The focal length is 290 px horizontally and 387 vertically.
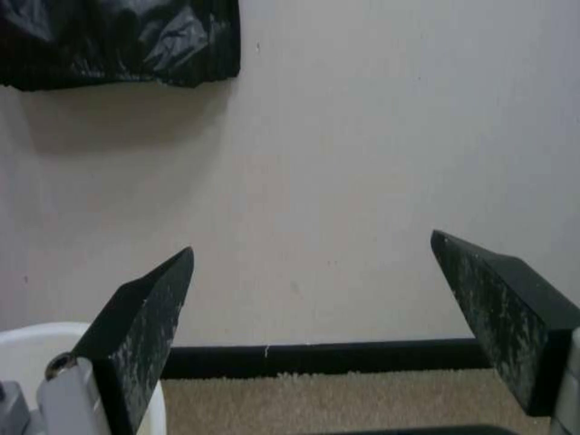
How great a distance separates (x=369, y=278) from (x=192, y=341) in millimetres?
335

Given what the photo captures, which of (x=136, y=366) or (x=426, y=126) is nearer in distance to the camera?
(x=136, y=366)

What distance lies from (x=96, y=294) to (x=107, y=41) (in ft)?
1.092

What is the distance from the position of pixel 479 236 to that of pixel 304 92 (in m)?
0.351

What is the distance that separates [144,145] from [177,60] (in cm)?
13.5

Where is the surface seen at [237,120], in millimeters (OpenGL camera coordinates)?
(-78, 109, -430)

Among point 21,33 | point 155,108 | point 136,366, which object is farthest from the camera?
point 155,108

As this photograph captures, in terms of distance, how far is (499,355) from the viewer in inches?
3.42

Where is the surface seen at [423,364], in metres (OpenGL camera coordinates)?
(0.264, -0.215, -0.579)

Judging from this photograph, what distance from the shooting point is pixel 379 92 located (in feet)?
1.383

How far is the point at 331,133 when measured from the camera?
43.8 cm

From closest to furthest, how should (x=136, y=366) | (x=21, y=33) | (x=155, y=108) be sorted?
1. (x=136, y=366)
2. (x=21, y=33)
3. (x=155, y=108)

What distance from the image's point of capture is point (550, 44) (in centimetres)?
40.8

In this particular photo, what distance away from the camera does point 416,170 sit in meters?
0.459

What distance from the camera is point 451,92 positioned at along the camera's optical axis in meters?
0.424

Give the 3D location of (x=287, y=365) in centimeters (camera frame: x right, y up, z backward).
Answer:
(-0.6, -21.1, -56.8)

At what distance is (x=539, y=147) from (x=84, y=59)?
63.2 centimetres

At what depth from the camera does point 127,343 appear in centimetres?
7.8

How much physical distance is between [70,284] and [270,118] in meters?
0.401

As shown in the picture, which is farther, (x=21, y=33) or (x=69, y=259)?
(x=69, y=259)

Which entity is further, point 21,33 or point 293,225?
point 293,225

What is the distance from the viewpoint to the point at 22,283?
0.490 metres

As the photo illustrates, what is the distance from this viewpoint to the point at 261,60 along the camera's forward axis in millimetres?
404
